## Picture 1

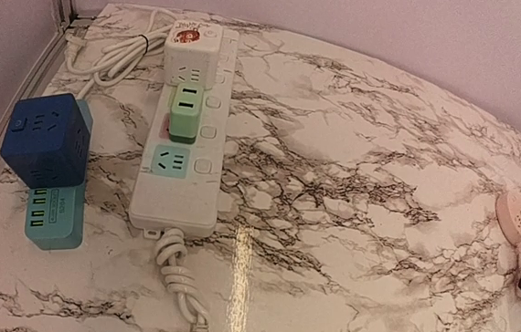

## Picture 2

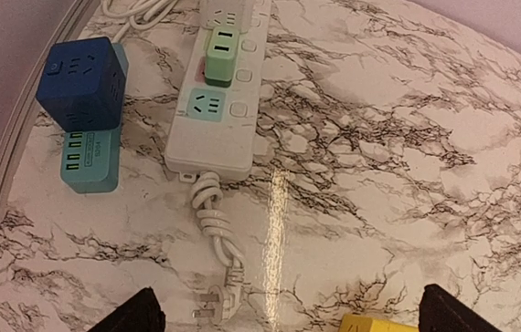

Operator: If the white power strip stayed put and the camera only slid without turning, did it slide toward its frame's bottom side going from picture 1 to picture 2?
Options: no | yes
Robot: yes
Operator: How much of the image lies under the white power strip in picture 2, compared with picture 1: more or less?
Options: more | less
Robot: more
